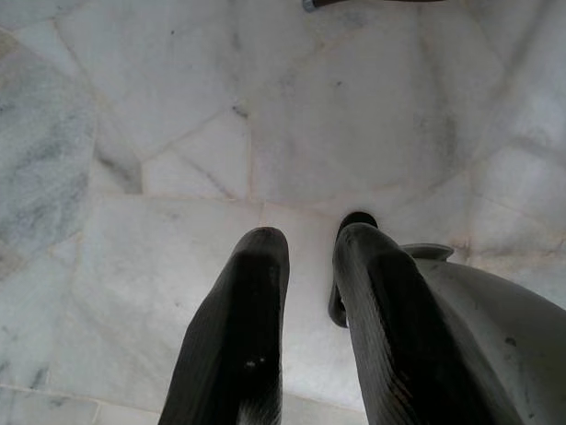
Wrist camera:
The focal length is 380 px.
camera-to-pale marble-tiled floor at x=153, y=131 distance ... 72 cm
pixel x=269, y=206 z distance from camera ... 70 cm
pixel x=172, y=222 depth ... 71 cm
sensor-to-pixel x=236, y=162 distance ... 70 cm
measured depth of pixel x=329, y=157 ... 69 cm
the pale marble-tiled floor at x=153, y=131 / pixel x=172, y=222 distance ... 18 cm
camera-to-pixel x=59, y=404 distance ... 72 cm
